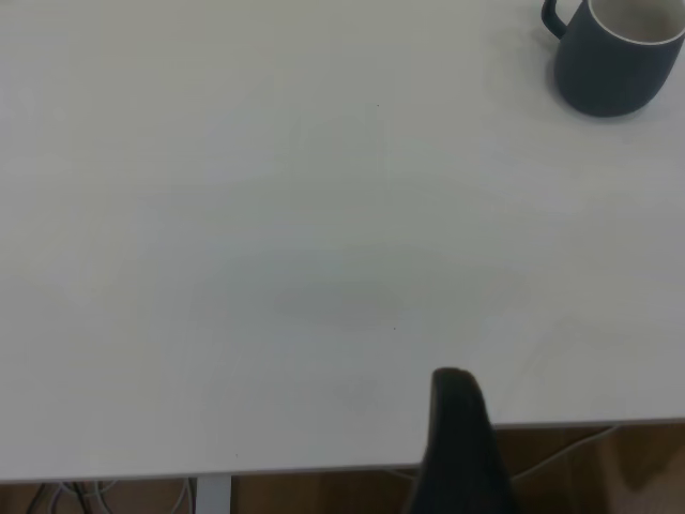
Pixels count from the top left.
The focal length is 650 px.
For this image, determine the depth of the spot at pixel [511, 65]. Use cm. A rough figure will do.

60

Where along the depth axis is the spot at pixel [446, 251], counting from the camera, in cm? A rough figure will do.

51

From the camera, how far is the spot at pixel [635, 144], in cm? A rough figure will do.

56

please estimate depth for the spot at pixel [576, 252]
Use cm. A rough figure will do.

52

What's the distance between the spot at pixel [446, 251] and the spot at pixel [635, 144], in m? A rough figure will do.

0.19

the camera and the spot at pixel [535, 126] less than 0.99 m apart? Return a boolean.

True

